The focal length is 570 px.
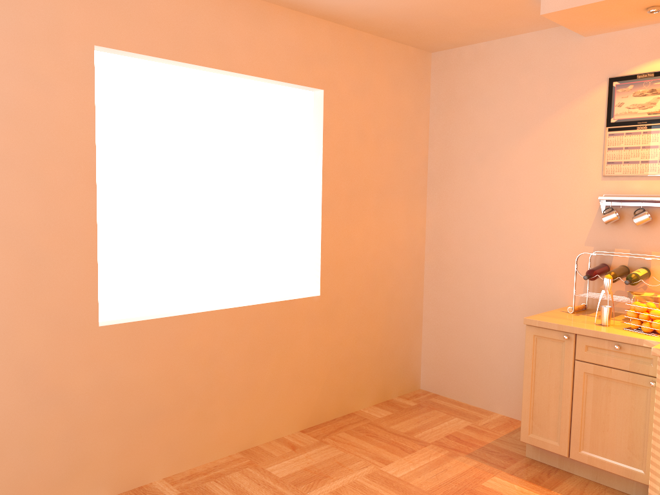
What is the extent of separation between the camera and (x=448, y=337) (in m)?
4.49

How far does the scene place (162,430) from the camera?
10.2ft

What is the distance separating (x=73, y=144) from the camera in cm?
269

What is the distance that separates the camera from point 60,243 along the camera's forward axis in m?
2.68

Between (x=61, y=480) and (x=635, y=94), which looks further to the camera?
(x=635, y=94)

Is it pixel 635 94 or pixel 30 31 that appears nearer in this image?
pixel 30 31

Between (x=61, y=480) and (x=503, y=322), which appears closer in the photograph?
(x=61, y=480)

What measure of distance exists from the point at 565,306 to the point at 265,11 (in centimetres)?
267

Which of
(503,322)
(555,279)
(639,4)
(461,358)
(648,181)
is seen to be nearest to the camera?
(639,4)

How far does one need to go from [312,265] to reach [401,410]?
51.3 inches

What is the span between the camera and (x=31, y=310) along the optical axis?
8.58 feet

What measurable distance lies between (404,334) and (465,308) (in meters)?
0.52

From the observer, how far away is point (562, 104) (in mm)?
3742

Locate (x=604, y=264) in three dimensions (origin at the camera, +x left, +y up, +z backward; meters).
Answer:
(-1.71, -0.11, -3.55)

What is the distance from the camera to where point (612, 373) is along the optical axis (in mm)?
3013

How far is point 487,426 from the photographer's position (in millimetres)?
3959

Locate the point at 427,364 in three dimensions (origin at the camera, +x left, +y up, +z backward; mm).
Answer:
(-794, -951, -4647)

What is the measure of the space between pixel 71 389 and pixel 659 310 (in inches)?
117

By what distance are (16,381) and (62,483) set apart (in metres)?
0.58

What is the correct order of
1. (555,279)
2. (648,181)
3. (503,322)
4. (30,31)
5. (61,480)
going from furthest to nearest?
(503,322)
(555,279)
(648,181)
(61,480)
(30,31)

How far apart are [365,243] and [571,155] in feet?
4.90

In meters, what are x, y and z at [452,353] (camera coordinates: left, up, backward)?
(-0.96, -0.83, -4.46)

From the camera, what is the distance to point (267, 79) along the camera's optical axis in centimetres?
344
